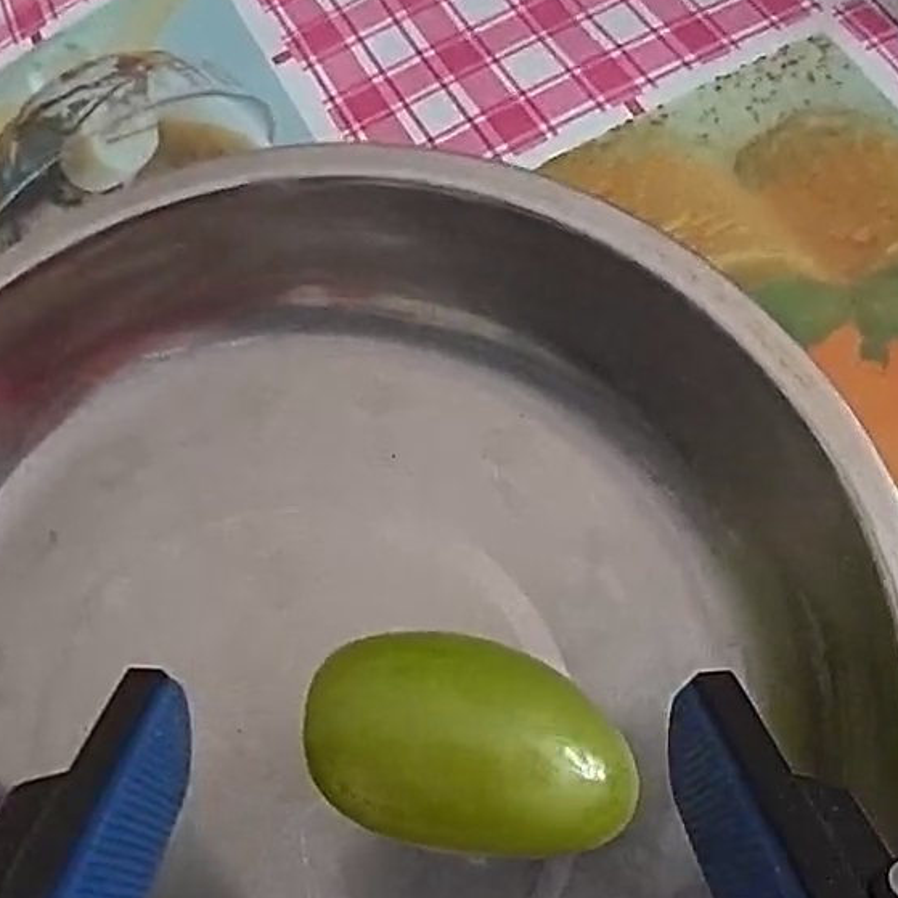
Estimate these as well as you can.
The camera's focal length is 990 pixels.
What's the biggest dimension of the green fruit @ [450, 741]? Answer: 0.054 m
